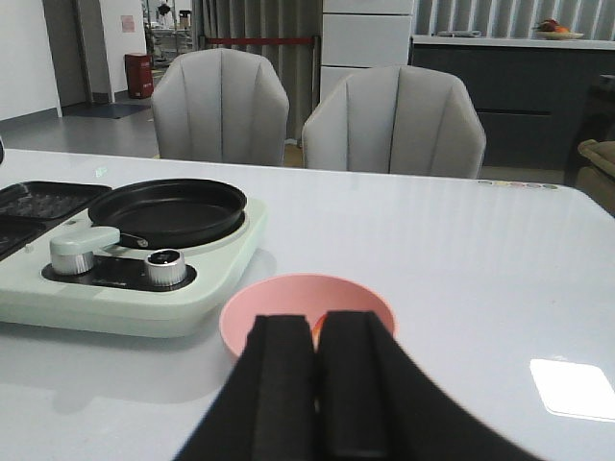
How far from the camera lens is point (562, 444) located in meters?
0.329

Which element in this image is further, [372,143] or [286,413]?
[372,143]

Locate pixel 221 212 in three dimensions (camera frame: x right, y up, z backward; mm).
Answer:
(-98, 8, -555)

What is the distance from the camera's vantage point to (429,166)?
1.288m

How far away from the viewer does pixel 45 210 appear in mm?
547

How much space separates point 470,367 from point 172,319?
9.82 inches

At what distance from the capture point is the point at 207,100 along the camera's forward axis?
1776 mm

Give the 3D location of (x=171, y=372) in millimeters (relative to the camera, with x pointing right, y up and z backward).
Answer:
(-108, -124, -385)

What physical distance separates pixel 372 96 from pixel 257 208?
2.861 ft

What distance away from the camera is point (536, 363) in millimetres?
407

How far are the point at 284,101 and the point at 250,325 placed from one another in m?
1.414

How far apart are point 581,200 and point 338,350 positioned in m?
0.833

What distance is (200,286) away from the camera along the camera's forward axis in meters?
0.393

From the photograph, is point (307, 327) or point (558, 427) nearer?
point (307, 327)

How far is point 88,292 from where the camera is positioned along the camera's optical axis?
0.383 m

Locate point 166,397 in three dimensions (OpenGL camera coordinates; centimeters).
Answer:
(-10.5, -13.5, -36.1)

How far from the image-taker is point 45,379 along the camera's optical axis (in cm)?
37.5

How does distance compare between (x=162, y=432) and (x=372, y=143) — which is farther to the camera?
(x=372, y=143)

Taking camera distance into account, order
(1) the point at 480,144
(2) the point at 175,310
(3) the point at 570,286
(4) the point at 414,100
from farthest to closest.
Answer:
1. (4) the point at 414,100
2. (1) the point at 480,144
3. (3) the point at 570,286
4. (2) the point at 175,310

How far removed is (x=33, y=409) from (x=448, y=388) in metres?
0.312

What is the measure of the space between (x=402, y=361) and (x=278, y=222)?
1.928 ft

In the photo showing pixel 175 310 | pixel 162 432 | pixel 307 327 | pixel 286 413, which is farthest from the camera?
pixel 175 310

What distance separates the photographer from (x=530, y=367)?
0.403 metres
